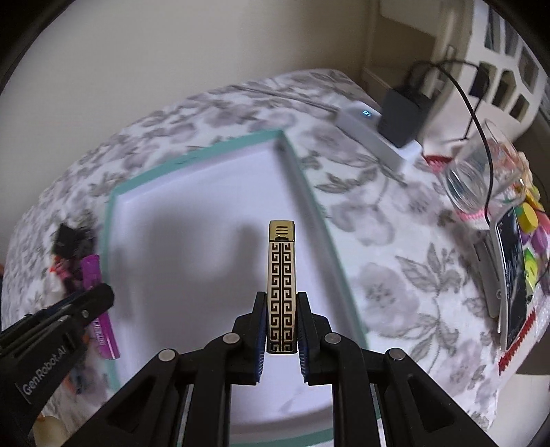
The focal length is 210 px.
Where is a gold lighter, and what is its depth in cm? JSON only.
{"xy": [281, 269], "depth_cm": 11.5}
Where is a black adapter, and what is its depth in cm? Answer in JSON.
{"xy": [405, 107], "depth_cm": 14.8}
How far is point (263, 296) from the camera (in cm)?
11.1
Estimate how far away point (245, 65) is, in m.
0.31
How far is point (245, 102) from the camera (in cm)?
28.8
